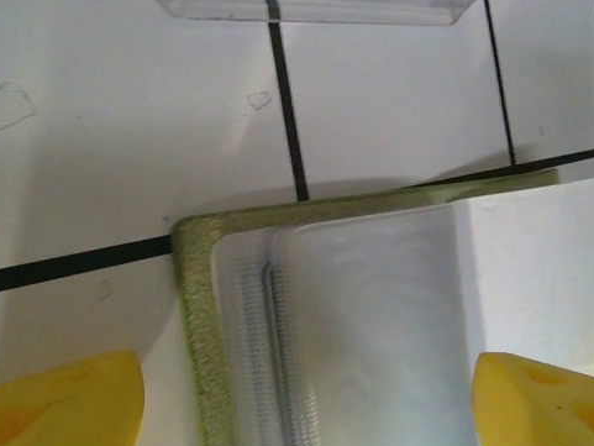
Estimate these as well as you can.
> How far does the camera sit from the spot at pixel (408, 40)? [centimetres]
15.1 cm or so.
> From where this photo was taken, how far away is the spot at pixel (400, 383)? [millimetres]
124 mm.
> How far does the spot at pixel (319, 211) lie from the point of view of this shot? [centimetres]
I'd estimate 12.4 cm.
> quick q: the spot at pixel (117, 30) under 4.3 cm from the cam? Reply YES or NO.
NO
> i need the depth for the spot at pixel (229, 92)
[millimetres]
About 114 mm.
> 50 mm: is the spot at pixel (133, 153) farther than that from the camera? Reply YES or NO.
YES
